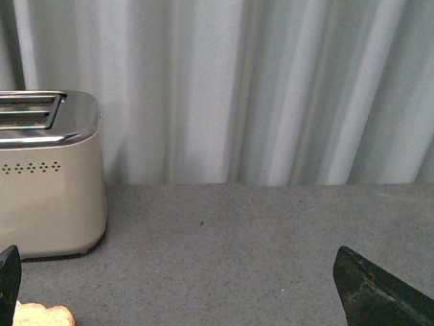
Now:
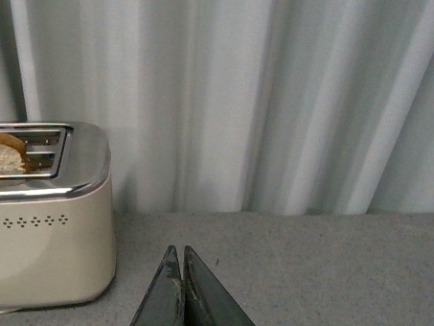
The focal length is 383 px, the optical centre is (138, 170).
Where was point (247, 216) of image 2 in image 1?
[232, 186]
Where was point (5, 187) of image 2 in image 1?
[4, 135]
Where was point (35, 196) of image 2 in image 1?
[31, 143]
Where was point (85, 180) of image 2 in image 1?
[76, 131]
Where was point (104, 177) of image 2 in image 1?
[93, 131]
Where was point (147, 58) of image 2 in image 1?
[135, 34]
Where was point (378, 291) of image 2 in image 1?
[351, 245]
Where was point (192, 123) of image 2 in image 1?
[179, 98]
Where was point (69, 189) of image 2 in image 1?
[61, 137]
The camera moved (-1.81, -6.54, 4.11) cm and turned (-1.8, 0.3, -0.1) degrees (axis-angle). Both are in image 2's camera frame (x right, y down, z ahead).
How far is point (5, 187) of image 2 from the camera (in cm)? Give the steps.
Match in image 1: (4, 135)
Lens distortion: small
Corrected for the turn = (4, 135) rotated by (1.8, -0.3, 0.1) degrees = (1, 123)
Shift in y = 123 - 187 = -64 px
Pixels from centre = 123 - 170 = -47 px
Depth = (focal length * move down - pixels from centre * move ahead) / shift = (383 * (-6.54) - (-47) * 4.11) / (-64) = (-2504.82 - (-193.17)) / (-64) = -2311.65 / (-64) = 36.1 cm
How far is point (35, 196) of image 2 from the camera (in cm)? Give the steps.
Match in image 1: (31, 143)
Lens distortion: small
Corrected for the turn = (31, 143) rotated by (1.8, -0.3, 0.1) degrees = (29, 131)
Shift in y = 131 - 196 = -65 px
Pixels from centre = 131 - 170 = -39 px
Depth = (focal length * move down - pixels from centre * move ahead) / shift = (383 * (-6.54) - (-39) * 4.11) / (-65) = (-2504.82 - (-160.29)) / (-65) = -2344.53 / (-65) = 36.1 cm
